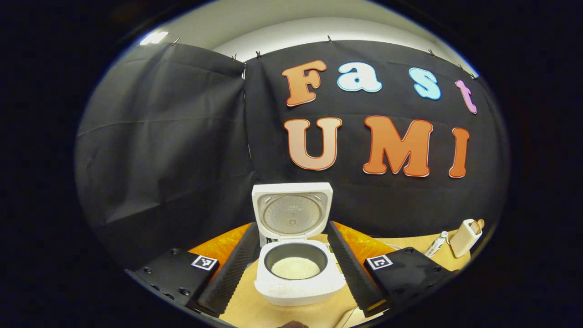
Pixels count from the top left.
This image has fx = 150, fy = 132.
<question>From the camera's point of view, which is nearer: the surface at (327, 210) or the surface at (205, 97)?</question>
<answer>the surface at (327, 210)</answer>
<question>Could you figure out which of the surface at (173, 146) and the surface at (211, 193) is farther away?</question>
<answer>the surface at (211, 193)</answer>
<question>Relative to the camera, is the surface at (263, 95) farther off than the surface at (365, 116)? Yes or no?</question>
<answer>yes</answer>
